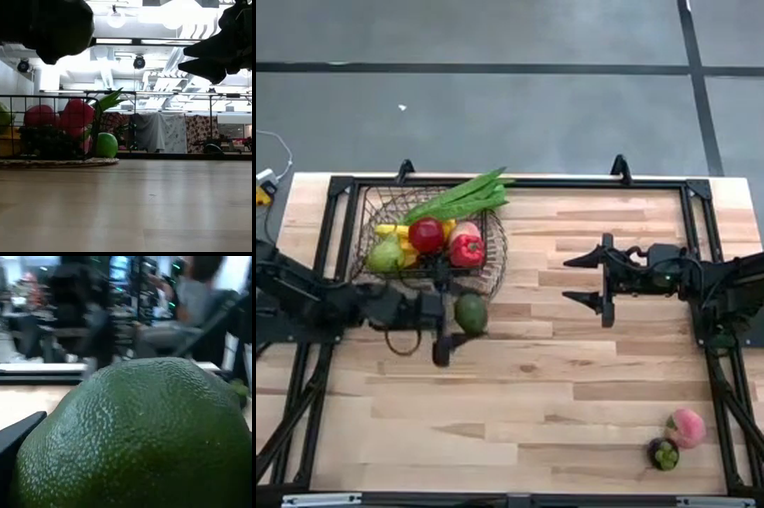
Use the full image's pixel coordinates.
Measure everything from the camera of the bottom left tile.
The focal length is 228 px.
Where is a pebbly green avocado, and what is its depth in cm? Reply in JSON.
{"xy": [135, 434], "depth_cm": 5.8}
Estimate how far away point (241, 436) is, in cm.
6.3
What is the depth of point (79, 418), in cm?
6.5
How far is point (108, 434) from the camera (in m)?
0.059
